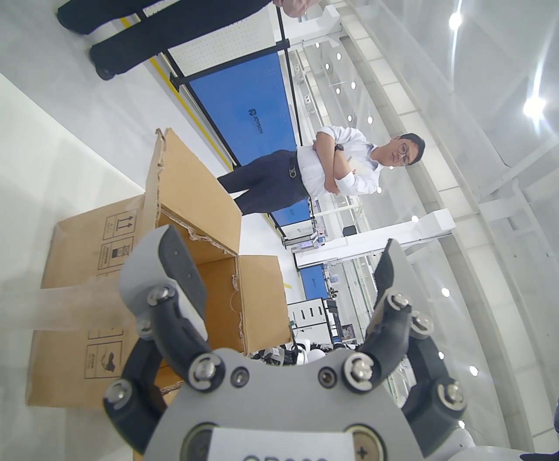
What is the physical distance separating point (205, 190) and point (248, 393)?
15.51 inches

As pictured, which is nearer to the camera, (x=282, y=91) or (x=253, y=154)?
(x=282, y=91)

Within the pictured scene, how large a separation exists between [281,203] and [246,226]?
2013mm

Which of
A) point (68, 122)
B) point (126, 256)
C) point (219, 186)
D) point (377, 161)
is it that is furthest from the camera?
point (377, 161)

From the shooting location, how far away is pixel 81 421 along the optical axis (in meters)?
0.248

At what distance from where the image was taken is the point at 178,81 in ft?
6.488

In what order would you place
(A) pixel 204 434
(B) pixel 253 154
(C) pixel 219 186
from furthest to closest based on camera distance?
(B) pixel 253 154
(C) pixel 219 186
(A) pixel 204 434

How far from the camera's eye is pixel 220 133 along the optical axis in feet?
8.792

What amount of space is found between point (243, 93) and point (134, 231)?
2.497 m

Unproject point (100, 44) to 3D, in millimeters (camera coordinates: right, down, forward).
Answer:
(-1020, -1026, 1033)

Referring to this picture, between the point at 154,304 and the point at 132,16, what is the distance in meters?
2.516

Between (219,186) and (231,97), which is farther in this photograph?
(231,97)

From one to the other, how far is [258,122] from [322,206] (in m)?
3.686

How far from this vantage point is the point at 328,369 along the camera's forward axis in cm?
6.2

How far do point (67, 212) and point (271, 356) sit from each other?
1.908ft

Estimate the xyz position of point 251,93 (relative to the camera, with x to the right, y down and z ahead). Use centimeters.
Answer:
(-36.5, -149.9, 222.7)

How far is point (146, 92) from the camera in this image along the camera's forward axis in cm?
153.6

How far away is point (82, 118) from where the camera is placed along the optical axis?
968mm

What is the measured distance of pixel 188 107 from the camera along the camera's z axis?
2.179 m

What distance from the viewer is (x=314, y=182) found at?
1.247 m

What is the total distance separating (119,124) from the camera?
1.204 m

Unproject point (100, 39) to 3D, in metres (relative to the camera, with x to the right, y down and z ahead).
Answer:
(-1.149, -1.188, 1.154)

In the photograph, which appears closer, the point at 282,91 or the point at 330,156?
the point at 330,156
